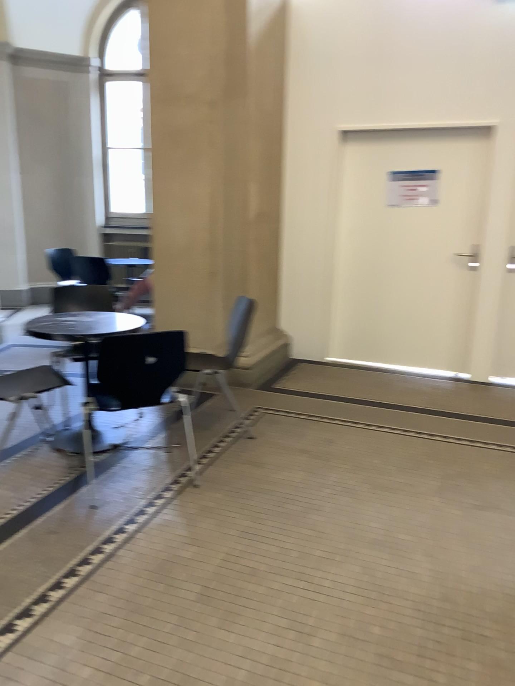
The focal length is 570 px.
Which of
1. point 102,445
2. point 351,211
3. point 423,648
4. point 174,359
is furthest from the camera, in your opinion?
point 351,211

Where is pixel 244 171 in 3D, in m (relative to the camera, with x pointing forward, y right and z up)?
(4.19, -0.11, 1.25)

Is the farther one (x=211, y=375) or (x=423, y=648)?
(x=211, y=375)

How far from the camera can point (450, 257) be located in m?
4.71

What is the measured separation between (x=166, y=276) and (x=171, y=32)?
170cm

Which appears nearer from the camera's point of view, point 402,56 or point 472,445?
point 472,445

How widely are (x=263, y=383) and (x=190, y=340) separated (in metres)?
0.65

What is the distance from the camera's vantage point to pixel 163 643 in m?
1.83

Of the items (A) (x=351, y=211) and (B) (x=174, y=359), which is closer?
(B) (x=174, y=359)

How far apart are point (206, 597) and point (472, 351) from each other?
343cm

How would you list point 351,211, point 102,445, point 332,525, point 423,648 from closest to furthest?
point 423,648, point 332,525, point 102,445, point 351,211

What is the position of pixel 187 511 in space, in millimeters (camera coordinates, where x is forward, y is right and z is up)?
(2631, -327, -789)

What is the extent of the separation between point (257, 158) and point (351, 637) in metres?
3.34

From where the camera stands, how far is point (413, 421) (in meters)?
3.79

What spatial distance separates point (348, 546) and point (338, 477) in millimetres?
629

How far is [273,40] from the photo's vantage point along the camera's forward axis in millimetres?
4141

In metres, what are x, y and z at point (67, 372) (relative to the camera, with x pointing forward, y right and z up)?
(2.83, -0.95, -0.16)

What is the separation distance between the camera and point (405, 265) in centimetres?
486

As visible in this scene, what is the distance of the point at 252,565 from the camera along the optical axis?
224cm

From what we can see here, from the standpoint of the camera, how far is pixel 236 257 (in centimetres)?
432

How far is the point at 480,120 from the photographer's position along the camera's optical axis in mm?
4316

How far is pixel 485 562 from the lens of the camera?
228 centimetres

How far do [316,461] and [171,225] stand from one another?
2.13 m
